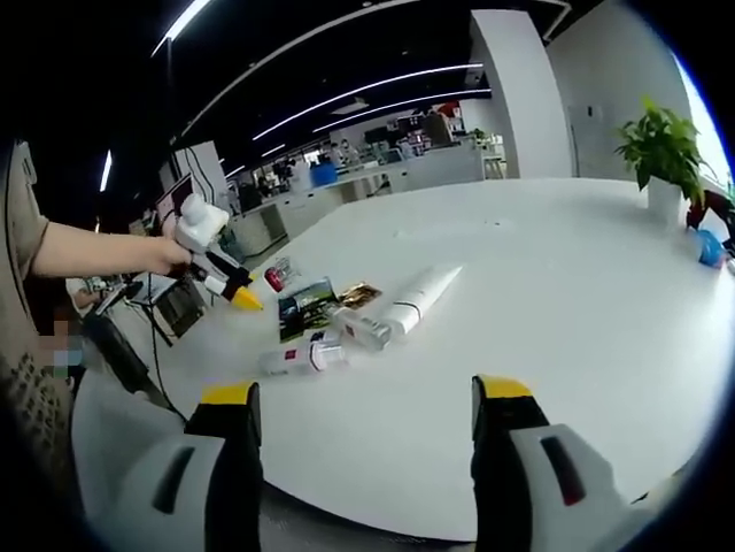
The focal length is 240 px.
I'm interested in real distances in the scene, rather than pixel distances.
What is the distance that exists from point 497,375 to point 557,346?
0.083 meters

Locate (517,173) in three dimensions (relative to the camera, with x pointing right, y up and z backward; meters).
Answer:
(1.651, 1.110, -2.083)

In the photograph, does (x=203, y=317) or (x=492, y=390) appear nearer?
(x=492, y=390)

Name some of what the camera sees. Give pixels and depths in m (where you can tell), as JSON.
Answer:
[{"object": "large round white table", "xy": [551, 345], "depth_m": 0.204}, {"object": "white column", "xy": [523, 98], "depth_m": 1.540}, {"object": "potted plant", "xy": [664, 155]}]

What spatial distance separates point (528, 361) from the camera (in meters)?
0.203

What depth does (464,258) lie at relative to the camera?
0.426 meters

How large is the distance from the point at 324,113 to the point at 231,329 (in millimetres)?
5732

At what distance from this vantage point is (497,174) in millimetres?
2676

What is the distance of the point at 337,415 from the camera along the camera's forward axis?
8.77 inches

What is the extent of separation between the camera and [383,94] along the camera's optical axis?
4525 mm

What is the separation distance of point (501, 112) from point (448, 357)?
2892mm

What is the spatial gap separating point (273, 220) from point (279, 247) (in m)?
0.553

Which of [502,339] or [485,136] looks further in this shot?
[485,136]

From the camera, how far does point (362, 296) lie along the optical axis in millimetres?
414

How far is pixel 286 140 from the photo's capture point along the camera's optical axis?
493.1cm

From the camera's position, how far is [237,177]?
488.2 cm

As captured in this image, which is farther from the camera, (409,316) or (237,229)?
(237,229)

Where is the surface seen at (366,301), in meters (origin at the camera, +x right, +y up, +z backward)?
(0.002, -0.044, -0.394)
